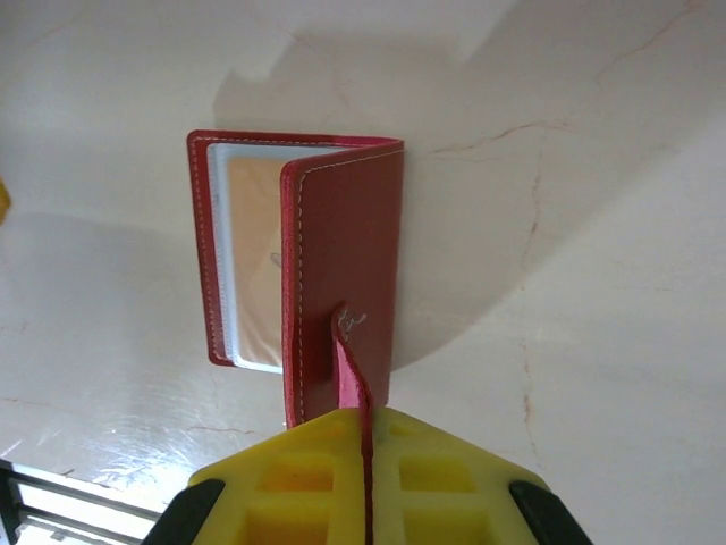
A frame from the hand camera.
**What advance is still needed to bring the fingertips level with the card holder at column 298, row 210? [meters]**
Roughly 0.024 m.

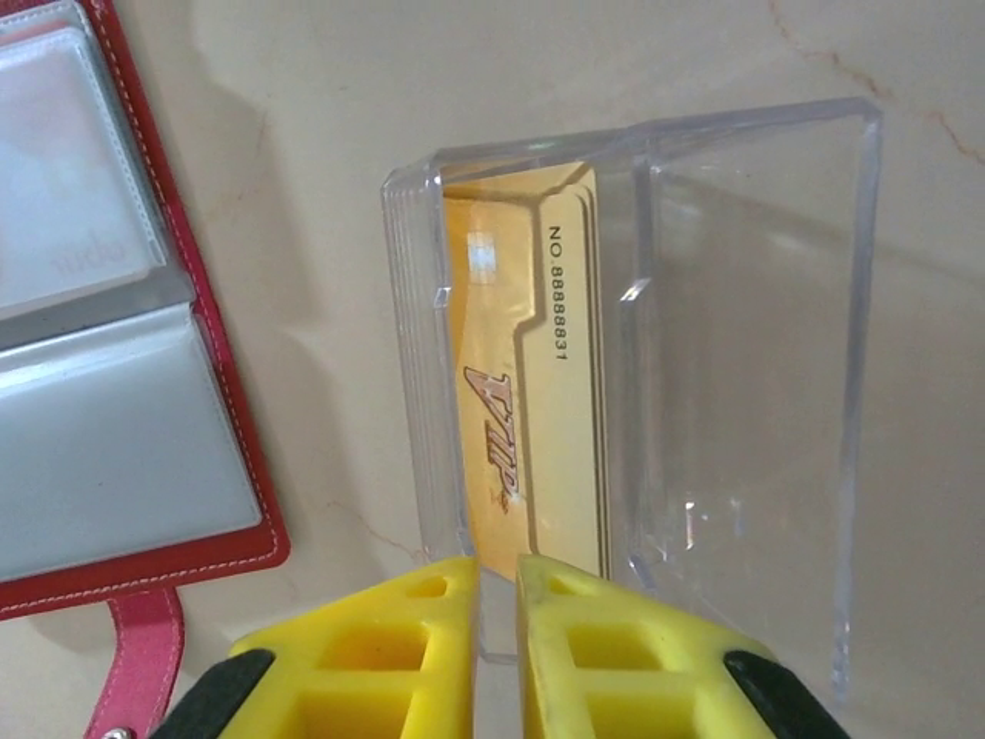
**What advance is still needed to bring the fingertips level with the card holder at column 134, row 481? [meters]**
Roughly 0.060 m.

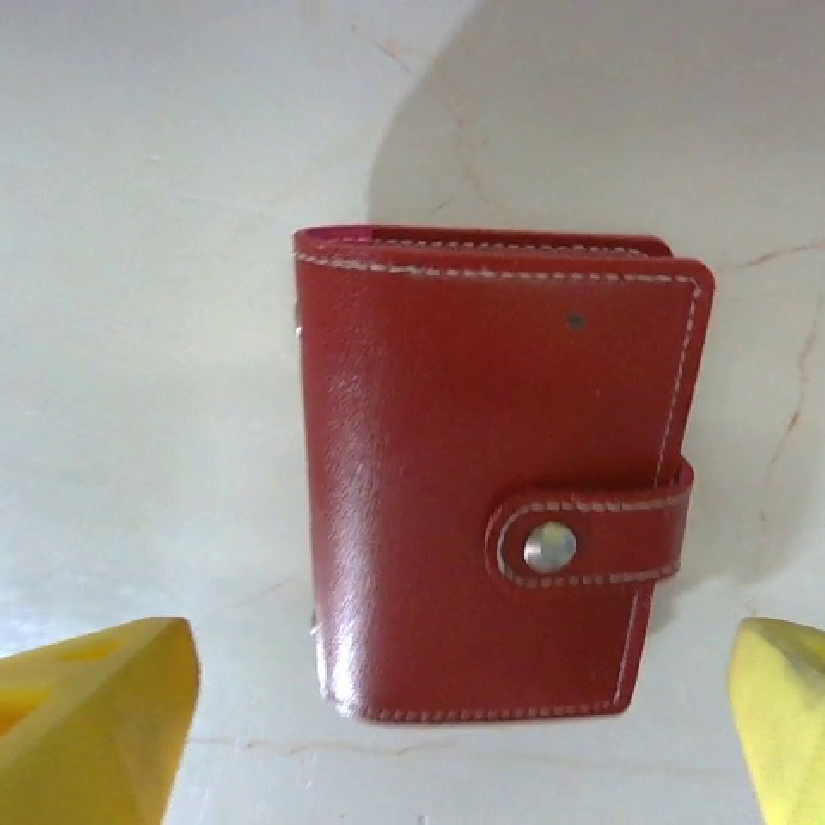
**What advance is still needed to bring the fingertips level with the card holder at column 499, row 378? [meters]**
Roughly 0.037 m.

